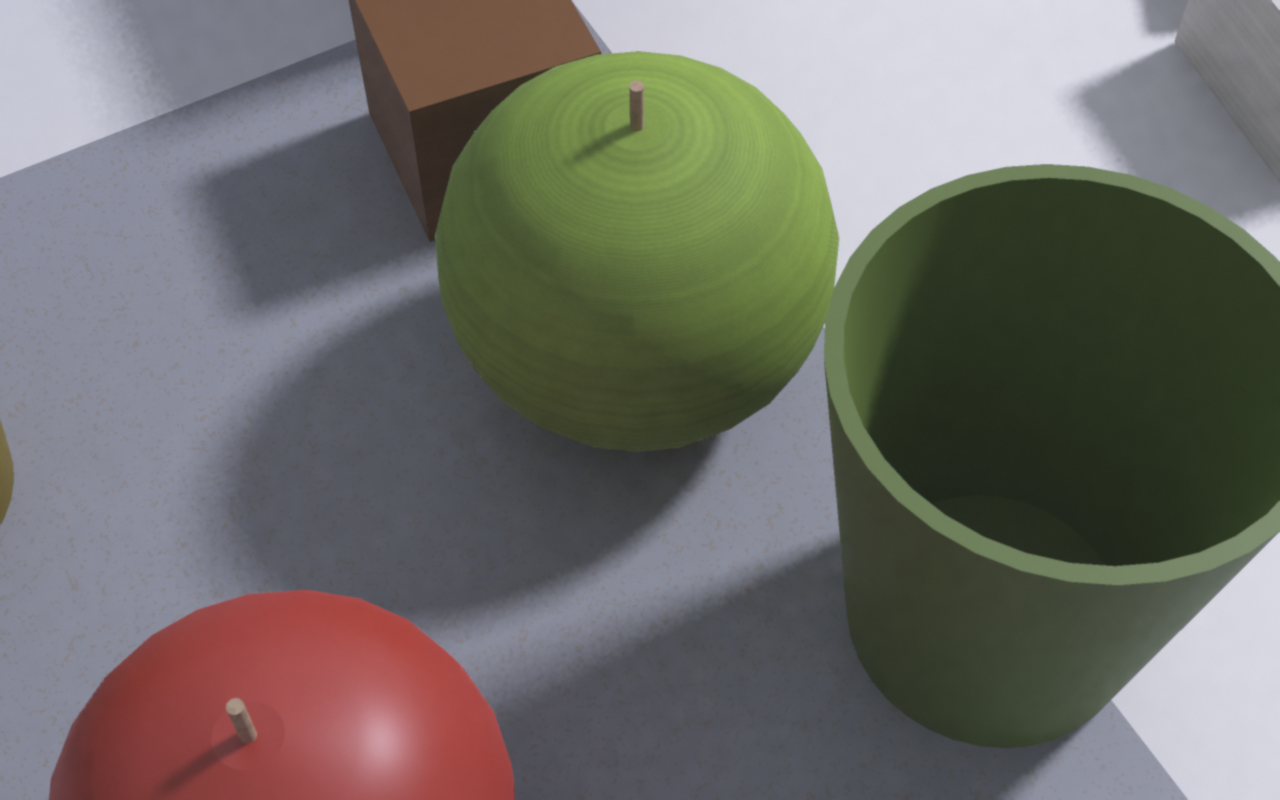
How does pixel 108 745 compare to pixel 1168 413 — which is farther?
pixel 1168 413

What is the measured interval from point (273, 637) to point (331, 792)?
28 millimetres

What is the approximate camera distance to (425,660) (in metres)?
0.280

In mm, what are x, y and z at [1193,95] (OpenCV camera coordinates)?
(130, -72, 422)

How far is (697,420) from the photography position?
0.332m

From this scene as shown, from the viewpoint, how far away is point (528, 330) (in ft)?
1.052

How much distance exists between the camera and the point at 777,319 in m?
0.324

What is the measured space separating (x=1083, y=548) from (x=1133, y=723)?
1.39 inches

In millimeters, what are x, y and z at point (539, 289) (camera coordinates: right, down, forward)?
(-18, -19, 316)

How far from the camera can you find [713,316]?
0.317 m

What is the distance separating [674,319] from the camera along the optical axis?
1.033ft

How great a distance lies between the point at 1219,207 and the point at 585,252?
0.549 ft

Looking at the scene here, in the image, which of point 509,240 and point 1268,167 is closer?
point 509,240

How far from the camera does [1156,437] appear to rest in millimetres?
322

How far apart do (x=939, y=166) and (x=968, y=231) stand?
113mm

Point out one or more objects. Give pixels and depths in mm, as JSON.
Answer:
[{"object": "cup", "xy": [1047, 438], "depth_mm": 341}]

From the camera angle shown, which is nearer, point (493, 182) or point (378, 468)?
point (493, 182)

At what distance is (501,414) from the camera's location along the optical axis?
1.221 ft
